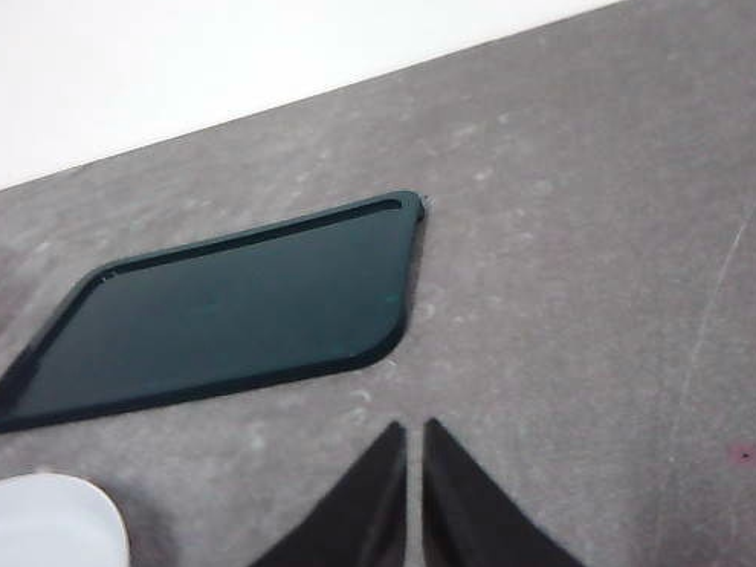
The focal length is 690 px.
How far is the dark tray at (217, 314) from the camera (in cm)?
43.6
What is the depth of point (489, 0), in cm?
66.3
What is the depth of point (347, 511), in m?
0.089
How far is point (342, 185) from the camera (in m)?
0.521
